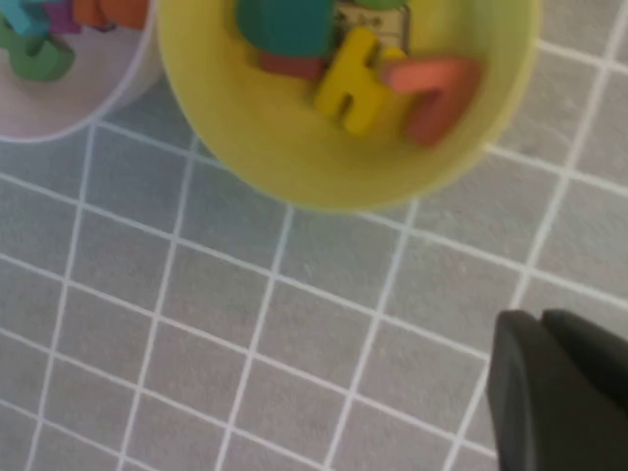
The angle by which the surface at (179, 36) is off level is 77 deg.
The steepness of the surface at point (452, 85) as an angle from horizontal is 34 deg.
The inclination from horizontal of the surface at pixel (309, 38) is 11 deg.
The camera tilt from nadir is 18 deg.
